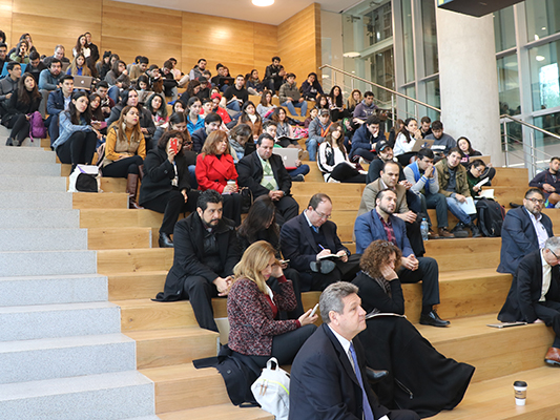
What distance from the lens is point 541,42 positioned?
1007cm

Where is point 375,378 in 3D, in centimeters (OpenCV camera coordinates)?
(55, 97, 311)

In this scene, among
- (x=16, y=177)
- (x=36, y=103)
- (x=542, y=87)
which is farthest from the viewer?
(x=542, y=87)

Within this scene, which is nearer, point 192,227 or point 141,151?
point 192,227

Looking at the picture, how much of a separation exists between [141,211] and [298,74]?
390 inches

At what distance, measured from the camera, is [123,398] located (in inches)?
114

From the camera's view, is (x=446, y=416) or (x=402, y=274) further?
(x=402, y=274)

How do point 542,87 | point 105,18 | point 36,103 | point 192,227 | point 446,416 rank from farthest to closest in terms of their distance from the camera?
point 105,18 > point 542,87 > point 36,103 > point 192,227 > point 446,416

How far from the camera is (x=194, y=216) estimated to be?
3.94 metres

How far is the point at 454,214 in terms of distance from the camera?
6.14 m

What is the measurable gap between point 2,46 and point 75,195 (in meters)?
4.54

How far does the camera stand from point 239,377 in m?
3.07

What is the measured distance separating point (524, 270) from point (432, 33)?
363 inches

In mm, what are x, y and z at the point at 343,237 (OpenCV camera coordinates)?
(628, 277, 5368)

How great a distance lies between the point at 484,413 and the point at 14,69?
6585 millimetres

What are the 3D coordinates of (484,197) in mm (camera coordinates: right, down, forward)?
(2398, -141, 6281)

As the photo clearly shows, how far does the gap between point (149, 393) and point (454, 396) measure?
1.85 m

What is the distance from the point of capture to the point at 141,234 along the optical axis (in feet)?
15.3

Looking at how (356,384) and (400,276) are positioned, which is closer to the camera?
(356,384)

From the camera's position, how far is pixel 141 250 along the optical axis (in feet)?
14.3

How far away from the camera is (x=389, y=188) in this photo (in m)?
5.09

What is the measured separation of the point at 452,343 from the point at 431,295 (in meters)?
0.52

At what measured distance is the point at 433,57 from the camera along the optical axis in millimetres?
12164
